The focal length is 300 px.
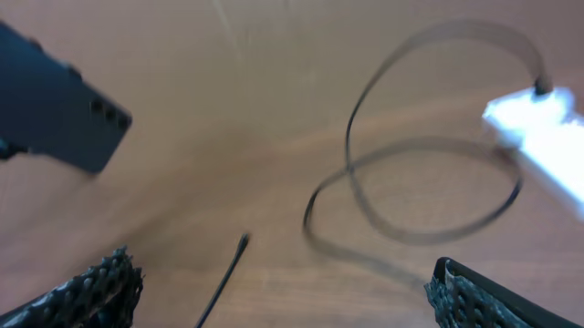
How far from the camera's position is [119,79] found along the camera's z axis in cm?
73.8

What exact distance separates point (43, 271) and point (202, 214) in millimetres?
341

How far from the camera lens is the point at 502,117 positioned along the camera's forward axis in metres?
0.346

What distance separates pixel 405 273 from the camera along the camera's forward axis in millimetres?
274

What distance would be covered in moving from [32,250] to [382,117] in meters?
0.826

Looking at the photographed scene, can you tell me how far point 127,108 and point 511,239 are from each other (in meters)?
0.840

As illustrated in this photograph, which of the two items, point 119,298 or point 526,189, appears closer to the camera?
point 119,298

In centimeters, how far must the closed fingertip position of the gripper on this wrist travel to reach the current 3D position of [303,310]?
21.5

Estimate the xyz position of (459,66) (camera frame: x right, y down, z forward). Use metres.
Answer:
(0.298, -0.168, 0.516)

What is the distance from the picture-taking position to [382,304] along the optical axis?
10.11 inches

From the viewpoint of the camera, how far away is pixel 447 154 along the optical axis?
15.75 inches

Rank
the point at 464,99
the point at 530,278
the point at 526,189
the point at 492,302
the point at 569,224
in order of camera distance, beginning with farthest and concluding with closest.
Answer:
the point at 464,99, the point at 526,189, the point at 569,224, the point at 530,278, the point at 492,302

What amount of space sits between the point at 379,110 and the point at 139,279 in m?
0.568

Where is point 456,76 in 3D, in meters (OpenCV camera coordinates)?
(0.298, -0.154, 0.523)

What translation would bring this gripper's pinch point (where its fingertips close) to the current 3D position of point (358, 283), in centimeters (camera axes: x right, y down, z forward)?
(6.6, 8.2, 18.8)

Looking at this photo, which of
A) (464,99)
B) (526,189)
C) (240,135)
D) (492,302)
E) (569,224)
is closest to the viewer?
(492,302)

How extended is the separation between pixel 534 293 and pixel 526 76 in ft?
1.396

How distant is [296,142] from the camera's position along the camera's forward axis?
24.45 inches

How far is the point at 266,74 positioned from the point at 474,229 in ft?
1.563

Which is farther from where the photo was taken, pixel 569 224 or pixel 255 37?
pixel 255 37

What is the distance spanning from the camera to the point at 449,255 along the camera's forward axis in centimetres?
27.2

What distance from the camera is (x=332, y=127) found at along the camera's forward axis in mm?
621

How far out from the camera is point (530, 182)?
1.007 feet

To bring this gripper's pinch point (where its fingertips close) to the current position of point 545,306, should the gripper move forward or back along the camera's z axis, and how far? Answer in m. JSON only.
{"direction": "forward", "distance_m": 0.116}

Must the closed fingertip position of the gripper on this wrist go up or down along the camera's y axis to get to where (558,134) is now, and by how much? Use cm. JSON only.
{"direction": "up", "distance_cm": 6.5}

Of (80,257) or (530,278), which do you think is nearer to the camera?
(530,278)

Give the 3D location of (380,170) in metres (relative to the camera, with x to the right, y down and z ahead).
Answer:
(0.130, 0.012, 0.425)
